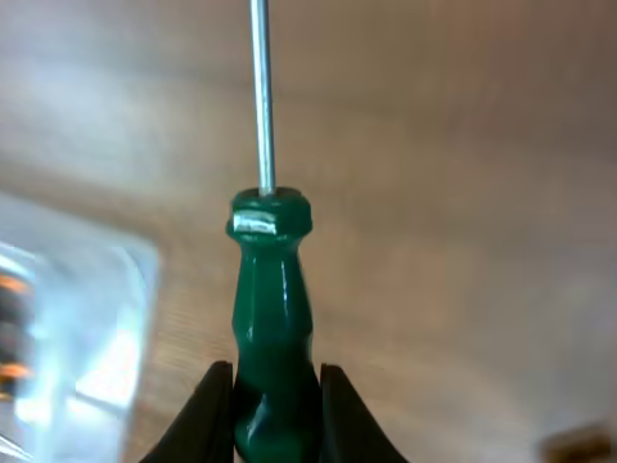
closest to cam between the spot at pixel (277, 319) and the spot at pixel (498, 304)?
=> the spot at pixel (277, 319)
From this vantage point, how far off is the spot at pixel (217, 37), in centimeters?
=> 19.8 centimeters
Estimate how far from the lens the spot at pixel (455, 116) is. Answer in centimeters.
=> 19.1 centimeters
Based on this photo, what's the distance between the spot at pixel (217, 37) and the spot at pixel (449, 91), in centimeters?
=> 11.1 centimeters
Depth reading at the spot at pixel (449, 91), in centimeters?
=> 19.0 centimeters
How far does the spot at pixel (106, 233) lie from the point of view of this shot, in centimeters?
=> 21.7 centimeters
